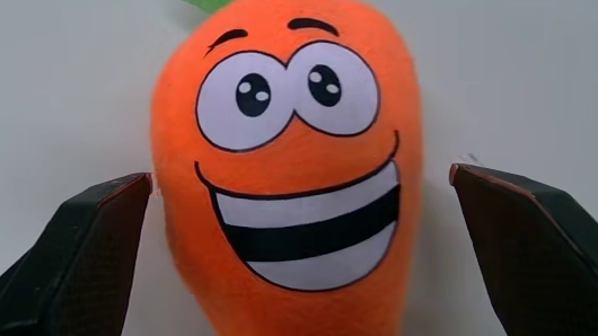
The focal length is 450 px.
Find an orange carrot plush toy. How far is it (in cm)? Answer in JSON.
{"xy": [287, 126], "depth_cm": 9.1}
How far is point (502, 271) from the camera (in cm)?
8.2
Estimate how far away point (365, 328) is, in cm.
8.8
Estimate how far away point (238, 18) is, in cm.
10.5
